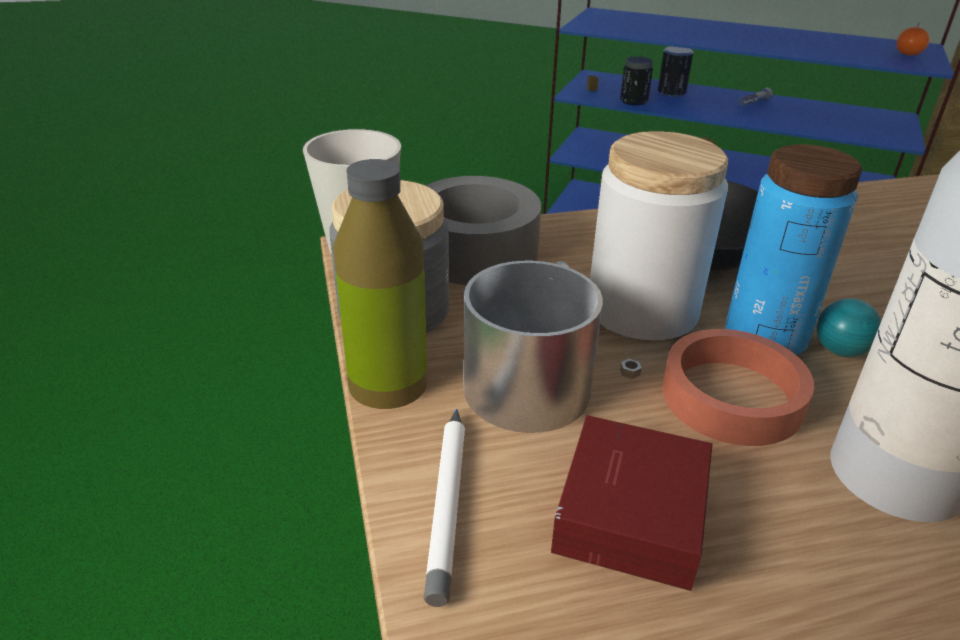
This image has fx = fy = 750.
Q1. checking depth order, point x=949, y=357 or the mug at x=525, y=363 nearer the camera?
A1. Point x=949, y=357

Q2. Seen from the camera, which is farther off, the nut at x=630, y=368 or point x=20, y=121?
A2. Point x=20, y=121

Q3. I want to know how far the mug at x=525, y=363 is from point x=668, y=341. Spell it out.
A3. Sixteen centimetres

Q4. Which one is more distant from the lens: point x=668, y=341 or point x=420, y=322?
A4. Point x=668, y=341

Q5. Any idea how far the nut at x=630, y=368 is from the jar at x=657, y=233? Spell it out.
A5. Ten centimetres

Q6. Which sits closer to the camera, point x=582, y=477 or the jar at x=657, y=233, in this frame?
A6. Point x=582, y=477

